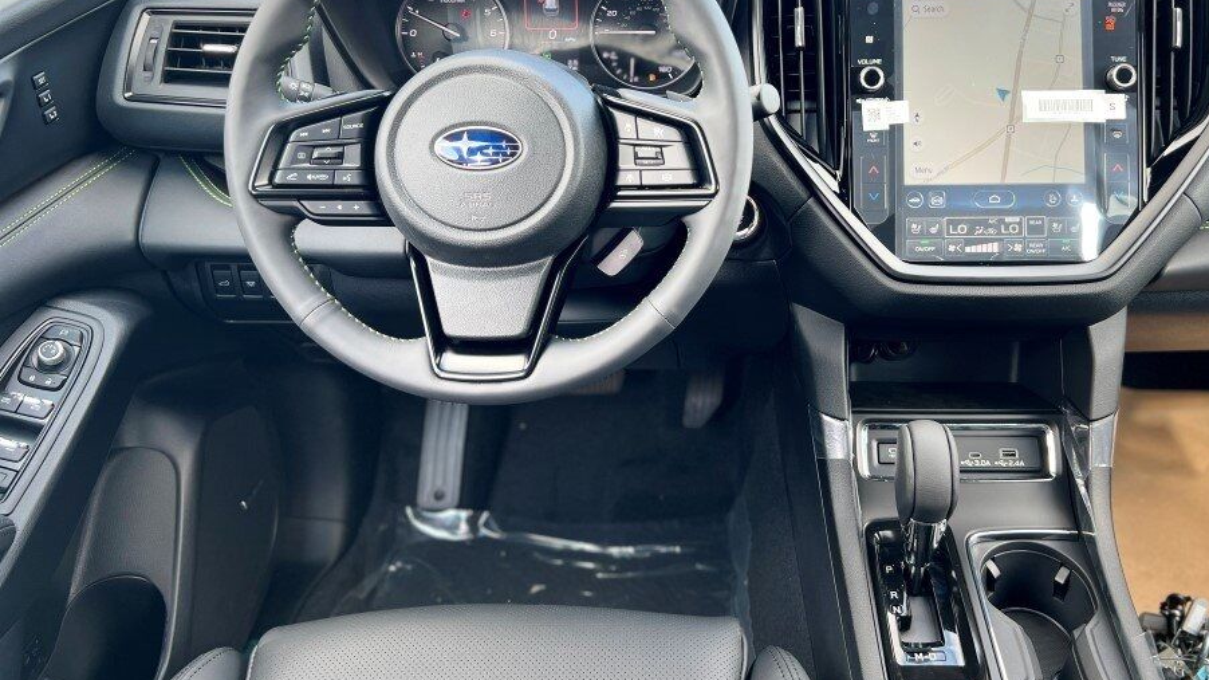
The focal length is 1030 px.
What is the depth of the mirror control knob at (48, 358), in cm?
75.0
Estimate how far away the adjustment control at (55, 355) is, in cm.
75.0
